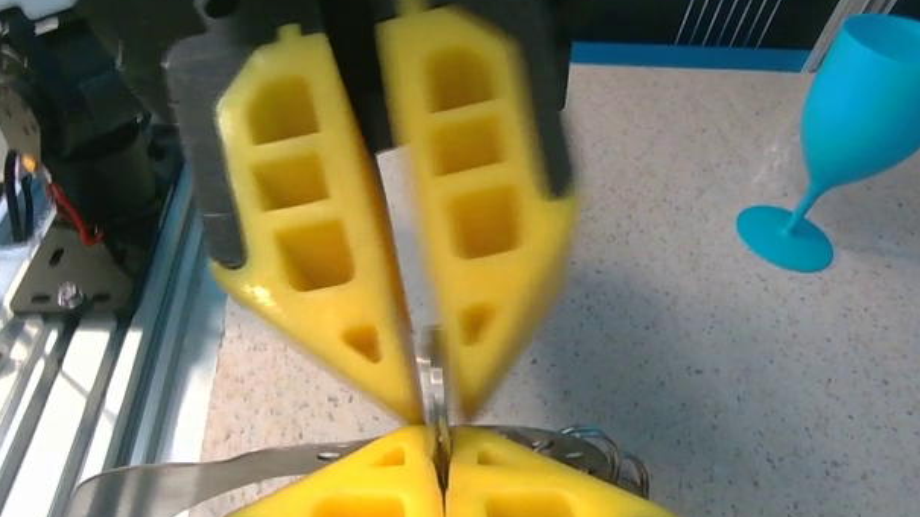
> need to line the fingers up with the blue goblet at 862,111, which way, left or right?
right
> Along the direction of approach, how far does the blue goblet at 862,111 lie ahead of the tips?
around 29.0 cm
